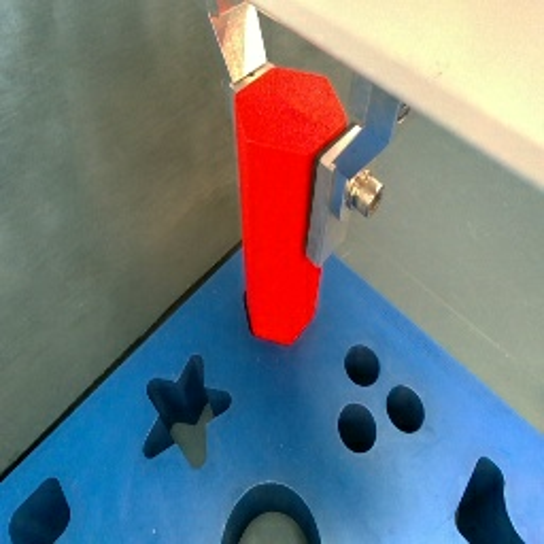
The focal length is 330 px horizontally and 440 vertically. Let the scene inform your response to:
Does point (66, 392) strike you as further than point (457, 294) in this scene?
No

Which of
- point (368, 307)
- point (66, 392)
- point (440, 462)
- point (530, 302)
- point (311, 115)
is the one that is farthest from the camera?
point (530, 302)

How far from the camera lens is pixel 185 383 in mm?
189

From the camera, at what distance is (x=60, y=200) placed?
0.216 metres

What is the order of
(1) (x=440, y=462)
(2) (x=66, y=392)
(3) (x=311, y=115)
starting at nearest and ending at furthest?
(3) (x=311, y=115) → (1) (x=440, y=462) → (2) (x=66, y=392)

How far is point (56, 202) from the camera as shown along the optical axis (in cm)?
21.5

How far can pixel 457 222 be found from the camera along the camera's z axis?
29.6 centimetres

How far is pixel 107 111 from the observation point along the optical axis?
0.755 feet

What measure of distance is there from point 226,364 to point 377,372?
83 millimetres

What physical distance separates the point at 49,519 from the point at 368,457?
0.162 metres

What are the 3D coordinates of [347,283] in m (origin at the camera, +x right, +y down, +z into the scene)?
(0.050, 0.004, 0.205)

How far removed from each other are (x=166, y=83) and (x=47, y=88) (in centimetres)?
7.8

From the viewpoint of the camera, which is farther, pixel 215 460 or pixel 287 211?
pixel 215 460

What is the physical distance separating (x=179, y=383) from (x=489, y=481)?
160 millimetres

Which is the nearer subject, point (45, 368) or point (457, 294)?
point (45, 368)

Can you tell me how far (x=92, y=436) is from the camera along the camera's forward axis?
168mm

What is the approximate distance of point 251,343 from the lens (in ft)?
0.617

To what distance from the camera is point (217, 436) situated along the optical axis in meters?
0.163

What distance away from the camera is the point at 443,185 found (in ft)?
1.047

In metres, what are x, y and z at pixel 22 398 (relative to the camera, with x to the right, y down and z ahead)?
(-0.152, 0.058, 0.206)

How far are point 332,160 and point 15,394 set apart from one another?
0.217 m

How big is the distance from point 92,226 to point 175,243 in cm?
5.8

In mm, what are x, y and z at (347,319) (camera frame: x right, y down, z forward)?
(47, 20, 193)
